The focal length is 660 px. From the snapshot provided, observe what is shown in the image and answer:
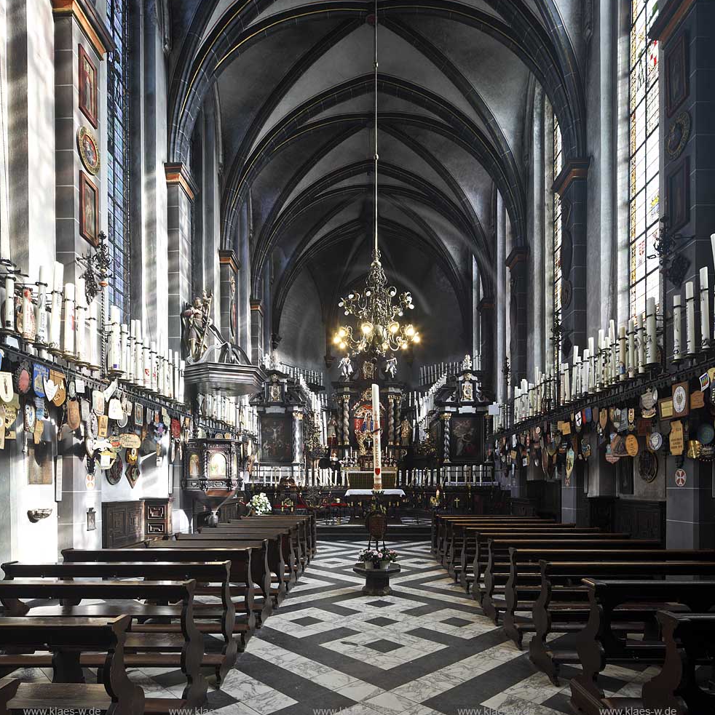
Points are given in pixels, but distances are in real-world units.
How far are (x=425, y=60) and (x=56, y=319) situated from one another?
1656 centimetres

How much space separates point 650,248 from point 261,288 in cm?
1998

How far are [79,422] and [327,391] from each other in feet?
101

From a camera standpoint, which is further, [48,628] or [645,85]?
[645,85]

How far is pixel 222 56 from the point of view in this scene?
56.4 feet

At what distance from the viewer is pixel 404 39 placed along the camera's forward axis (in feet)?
66.5

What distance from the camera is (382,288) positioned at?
1769cm

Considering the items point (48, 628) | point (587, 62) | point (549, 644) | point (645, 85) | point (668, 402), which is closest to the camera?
point (48, 628)

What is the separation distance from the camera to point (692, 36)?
9.13 meters

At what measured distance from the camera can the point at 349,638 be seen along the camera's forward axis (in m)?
7.08

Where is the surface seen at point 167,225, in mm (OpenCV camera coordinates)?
(-4582, -3187, 15958)

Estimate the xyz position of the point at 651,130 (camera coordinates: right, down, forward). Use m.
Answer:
(5.41, -4.18, 12.27)

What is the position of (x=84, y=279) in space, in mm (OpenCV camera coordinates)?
(-4098, -1167, 9929)

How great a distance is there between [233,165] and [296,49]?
404 cm

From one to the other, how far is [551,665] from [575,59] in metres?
13.8

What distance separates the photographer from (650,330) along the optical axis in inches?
352

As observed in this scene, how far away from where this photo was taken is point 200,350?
633 inches

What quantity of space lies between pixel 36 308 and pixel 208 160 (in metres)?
13.5

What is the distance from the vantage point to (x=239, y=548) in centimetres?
735

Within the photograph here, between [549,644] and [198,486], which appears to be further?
[198,486]

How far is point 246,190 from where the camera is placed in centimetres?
2248

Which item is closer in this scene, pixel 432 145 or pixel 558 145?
pixel 558 145

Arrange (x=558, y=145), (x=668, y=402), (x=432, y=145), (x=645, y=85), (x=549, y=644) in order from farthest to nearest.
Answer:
(x=432, y=145) → (x=558, y=145) → (x=645, y=85) → (x=668, y=402) → (x=549, y=644)
